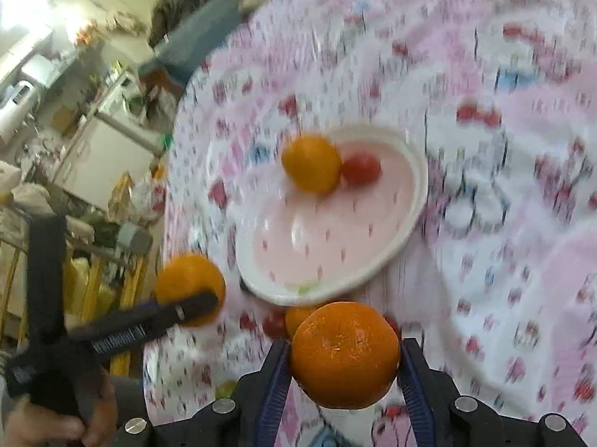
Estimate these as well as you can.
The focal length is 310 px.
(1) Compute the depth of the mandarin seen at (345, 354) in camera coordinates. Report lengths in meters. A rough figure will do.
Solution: About 0.10m.
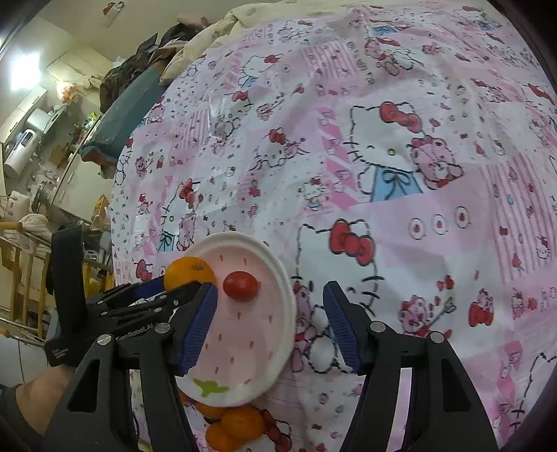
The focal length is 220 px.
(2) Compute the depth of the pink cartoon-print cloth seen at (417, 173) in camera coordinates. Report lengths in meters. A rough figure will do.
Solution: About 0.16m.
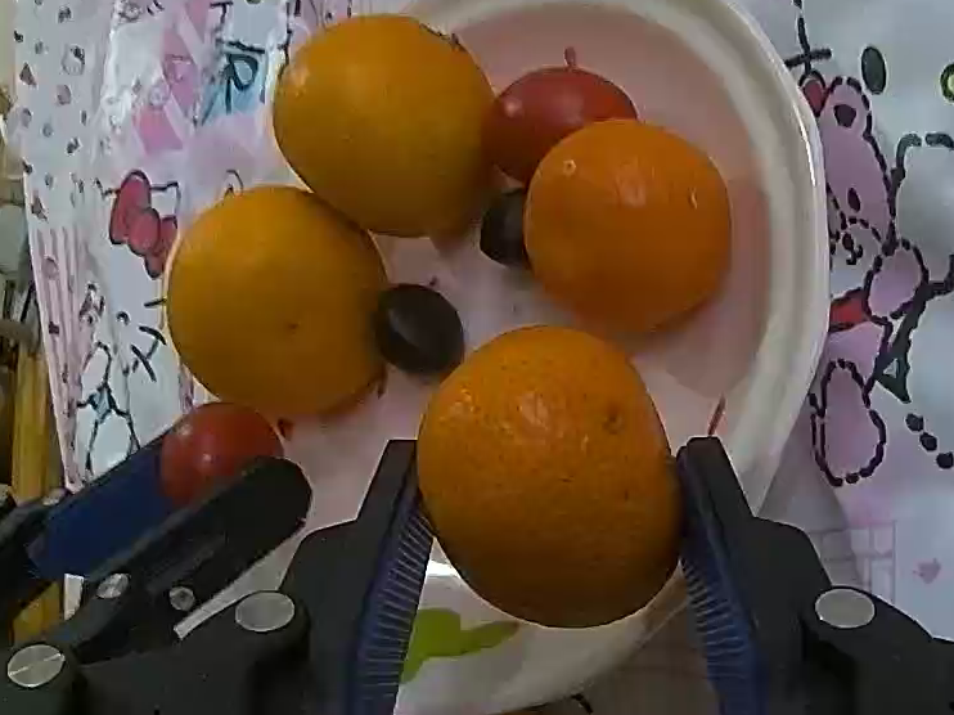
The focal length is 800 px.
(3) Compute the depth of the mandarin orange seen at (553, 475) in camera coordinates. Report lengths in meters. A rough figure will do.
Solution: About 0.10m.
